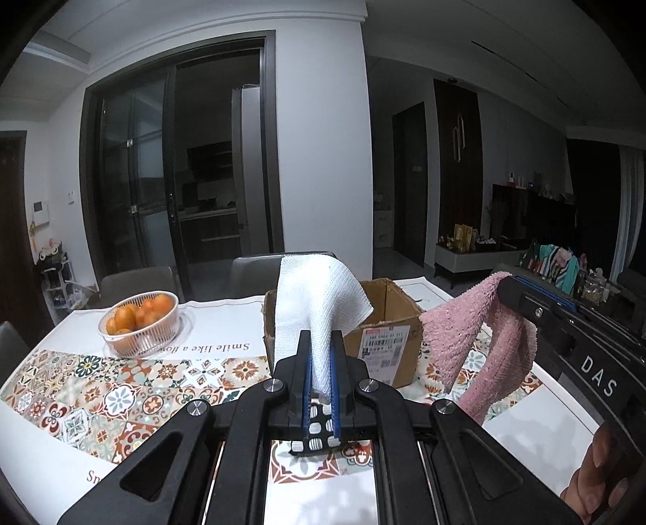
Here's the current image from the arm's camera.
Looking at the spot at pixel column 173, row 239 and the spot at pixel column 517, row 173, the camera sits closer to the spot at pixel column 173, row 239.
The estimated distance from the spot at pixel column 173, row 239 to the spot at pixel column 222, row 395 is 1.5 metres.
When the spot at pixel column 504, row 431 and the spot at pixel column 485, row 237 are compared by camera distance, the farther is the spot at pixel column 485, row 237.
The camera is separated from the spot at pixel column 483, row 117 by 2.1 metres.
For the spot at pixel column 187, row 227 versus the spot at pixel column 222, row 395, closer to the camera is the spot at pixel column 222, row 395.
